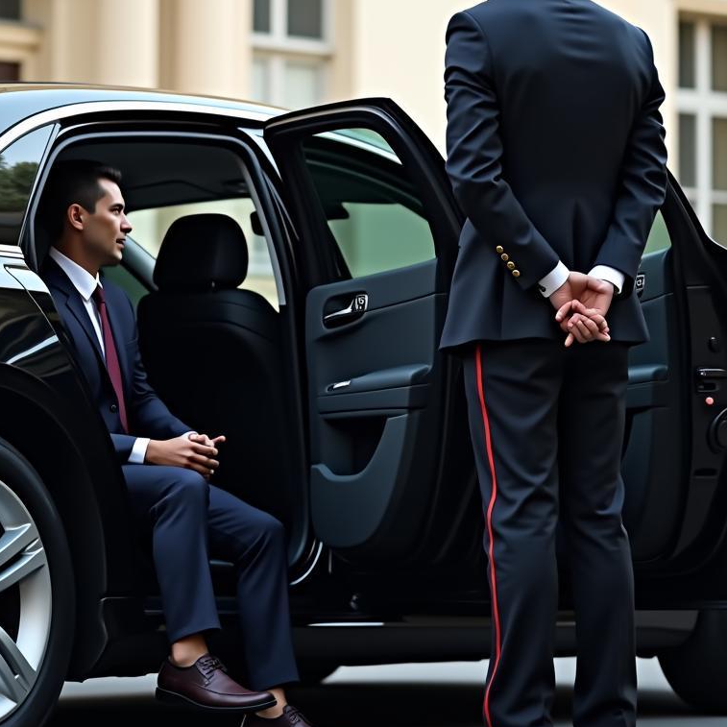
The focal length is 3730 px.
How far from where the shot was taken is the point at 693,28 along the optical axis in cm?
3586

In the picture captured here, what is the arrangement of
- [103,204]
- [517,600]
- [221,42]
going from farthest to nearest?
[221,42] > [103,204] > [517,600]

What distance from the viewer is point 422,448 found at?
914 centimetres

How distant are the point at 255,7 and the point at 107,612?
2252 cm

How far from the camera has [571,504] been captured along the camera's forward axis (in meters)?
8.60

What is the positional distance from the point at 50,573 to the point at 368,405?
1.17 meters

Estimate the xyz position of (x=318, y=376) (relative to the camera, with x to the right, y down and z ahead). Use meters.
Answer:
(-0.12, 0.04, 9.79)

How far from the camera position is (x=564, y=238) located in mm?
8490

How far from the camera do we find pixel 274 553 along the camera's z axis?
9373 millimetres

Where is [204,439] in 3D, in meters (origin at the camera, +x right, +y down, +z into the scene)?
(-0.41, 0.19, 9.53)

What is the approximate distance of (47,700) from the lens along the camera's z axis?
28.2 ft

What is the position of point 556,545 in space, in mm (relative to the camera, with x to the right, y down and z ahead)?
(497, 467, 9613)

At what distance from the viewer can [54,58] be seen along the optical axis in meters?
29.9

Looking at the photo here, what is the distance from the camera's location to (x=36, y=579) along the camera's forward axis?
339 inches

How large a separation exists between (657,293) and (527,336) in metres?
1.79

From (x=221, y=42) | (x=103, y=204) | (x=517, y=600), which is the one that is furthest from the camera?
(x=221, y=42)

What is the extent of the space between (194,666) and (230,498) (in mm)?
657

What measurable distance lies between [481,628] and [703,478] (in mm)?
745

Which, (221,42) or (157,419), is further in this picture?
(221,42)

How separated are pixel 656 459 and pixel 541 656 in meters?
1.62

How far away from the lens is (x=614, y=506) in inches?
340

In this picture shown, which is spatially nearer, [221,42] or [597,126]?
[597,126]
